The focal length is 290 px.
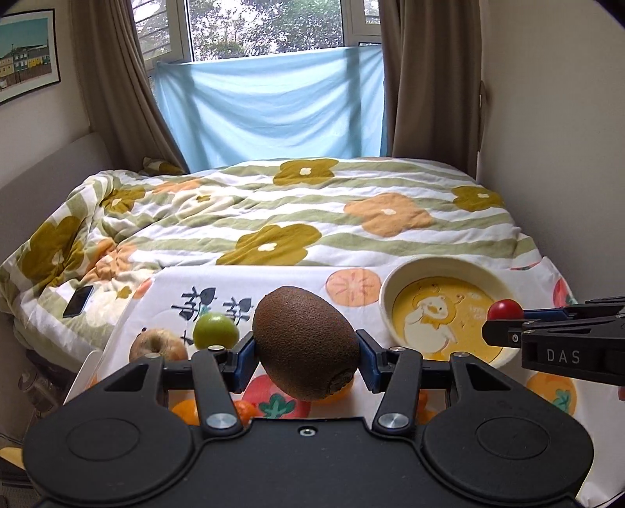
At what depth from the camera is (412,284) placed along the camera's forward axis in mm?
394

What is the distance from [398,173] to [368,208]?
32.5 cm

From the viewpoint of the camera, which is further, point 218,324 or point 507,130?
point 507,130

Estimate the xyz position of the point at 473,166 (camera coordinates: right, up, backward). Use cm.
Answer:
(86.6, 55.1, -129.0)

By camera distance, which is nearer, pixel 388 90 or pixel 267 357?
pixel 267 357

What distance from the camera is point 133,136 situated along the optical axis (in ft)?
4.596

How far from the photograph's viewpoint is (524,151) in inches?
34.25

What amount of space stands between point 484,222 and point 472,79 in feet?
2.765

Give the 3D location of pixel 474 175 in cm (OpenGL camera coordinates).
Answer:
(87.7, 50.6, -131.2)

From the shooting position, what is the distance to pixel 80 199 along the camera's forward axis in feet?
2.594

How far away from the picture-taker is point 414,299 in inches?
14.82

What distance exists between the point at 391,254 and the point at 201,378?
2.365ft

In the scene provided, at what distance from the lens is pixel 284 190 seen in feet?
3.619

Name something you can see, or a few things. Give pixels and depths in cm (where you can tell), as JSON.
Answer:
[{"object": "bowl", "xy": [395, 285], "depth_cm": 37.8}, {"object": "fruit-print cloth", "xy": [297, 281]}, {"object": "flowered quilt", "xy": [313, 211], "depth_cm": 94.4}, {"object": "apple", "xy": [156, 344], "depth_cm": 28.2}, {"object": "phone", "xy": [78, 301], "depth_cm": 68.6}, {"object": "brown kiwi", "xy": [306, 342], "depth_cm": 12.2}]

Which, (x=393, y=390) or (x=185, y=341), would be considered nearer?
(x=393, y=390)

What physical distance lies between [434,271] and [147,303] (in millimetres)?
444

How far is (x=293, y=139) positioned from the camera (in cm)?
151.6

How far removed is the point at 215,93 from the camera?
1349 mm
